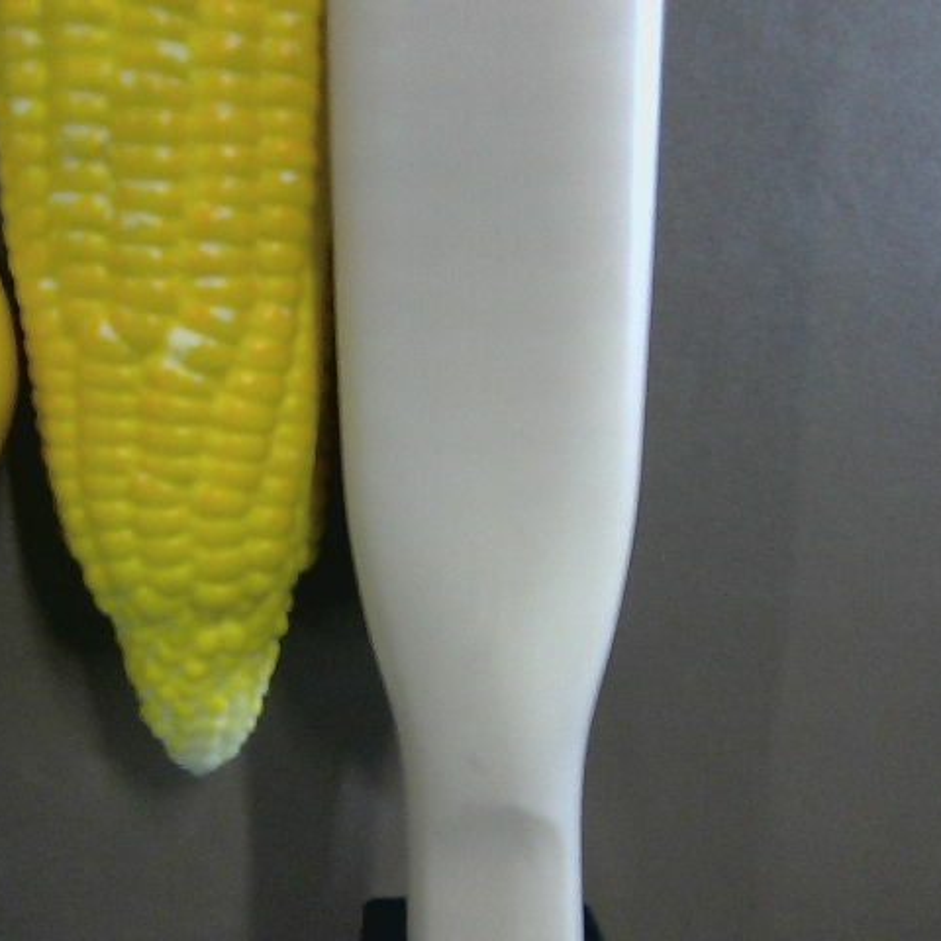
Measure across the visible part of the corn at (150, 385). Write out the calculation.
Actual span ≈ 4.2 cm
Endpoints: (32, 388), (320, 383)
Apparent span = √((320 - 32)² + (388 - 383)²) = 288 px
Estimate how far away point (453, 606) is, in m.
0.121
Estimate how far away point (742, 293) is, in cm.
18.5
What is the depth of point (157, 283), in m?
0.122
